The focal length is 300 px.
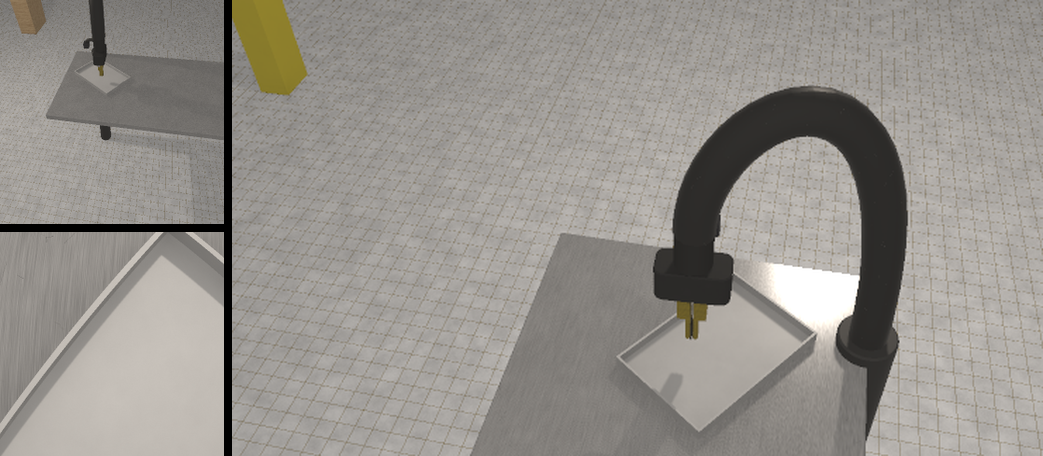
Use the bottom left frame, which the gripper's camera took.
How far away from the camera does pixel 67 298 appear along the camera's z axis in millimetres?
193

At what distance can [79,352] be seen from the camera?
0.188 meters

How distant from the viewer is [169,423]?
0.186m

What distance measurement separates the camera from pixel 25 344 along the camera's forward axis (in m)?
0.191

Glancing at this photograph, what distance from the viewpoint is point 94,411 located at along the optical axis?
7.31 inches

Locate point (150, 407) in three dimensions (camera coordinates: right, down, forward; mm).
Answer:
(24, 41, 186)

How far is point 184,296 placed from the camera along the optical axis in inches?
7.52

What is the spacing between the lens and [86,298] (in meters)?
0.193

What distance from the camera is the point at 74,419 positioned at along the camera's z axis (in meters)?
0.185

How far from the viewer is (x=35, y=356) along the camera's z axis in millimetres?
191
